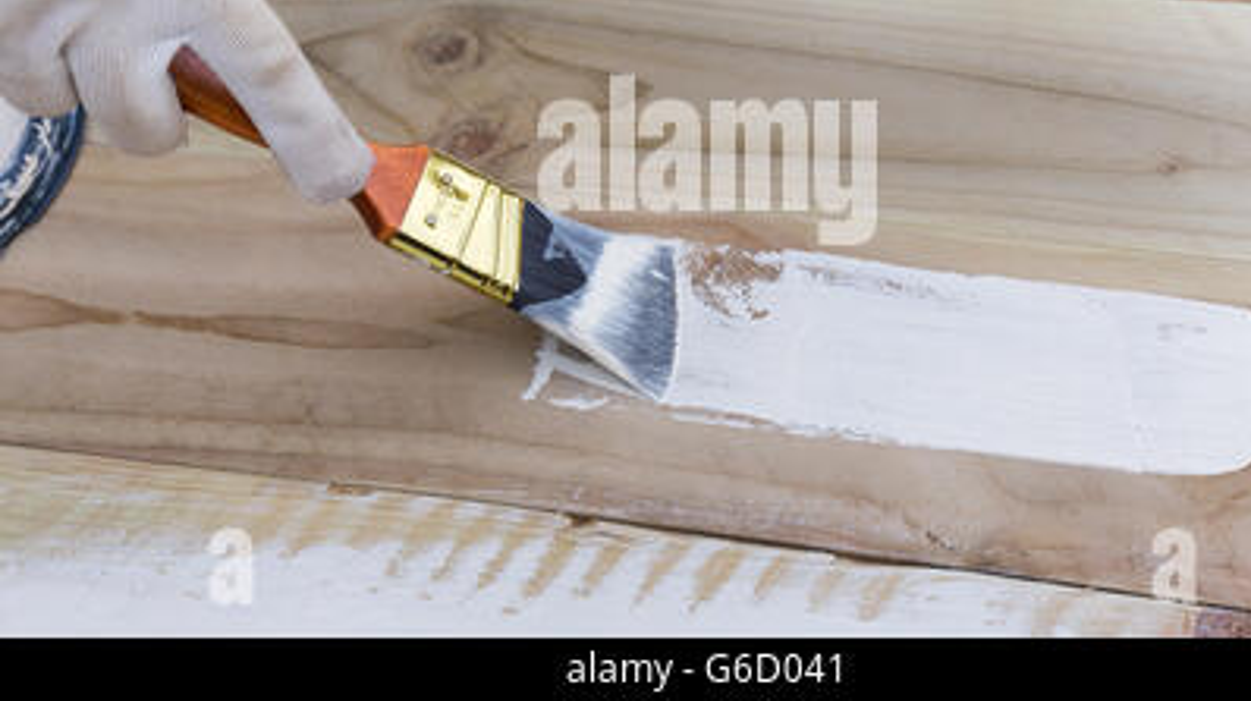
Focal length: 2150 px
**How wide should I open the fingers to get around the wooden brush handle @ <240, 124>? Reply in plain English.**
Best guess: 3.0cm.

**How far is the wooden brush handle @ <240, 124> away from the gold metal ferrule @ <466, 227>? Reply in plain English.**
It's about 7.4cm.

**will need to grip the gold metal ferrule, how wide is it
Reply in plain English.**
roughly 4.5cm

